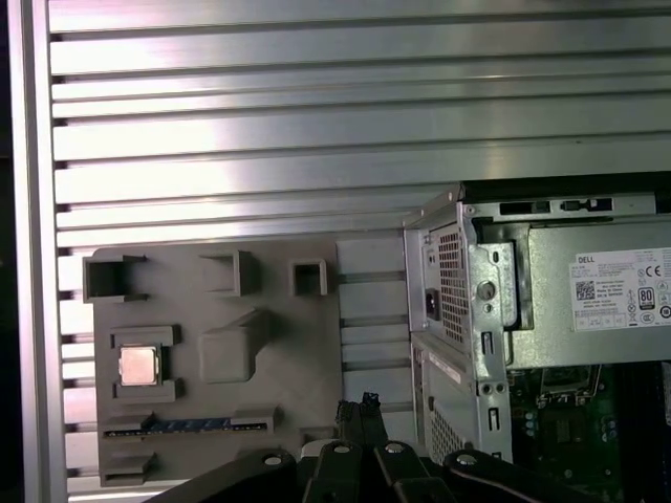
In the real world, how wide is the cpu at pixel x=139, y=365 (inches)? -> 1.4
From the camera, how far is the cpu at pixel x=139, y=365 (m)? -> 0.355
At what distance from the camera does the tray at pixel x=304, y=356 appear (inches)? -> 14.7
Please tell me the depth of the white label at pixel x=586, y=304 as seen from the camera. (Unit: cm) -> 22.4
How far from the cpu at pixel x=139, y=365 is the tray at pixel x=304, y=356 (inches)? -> 5.6
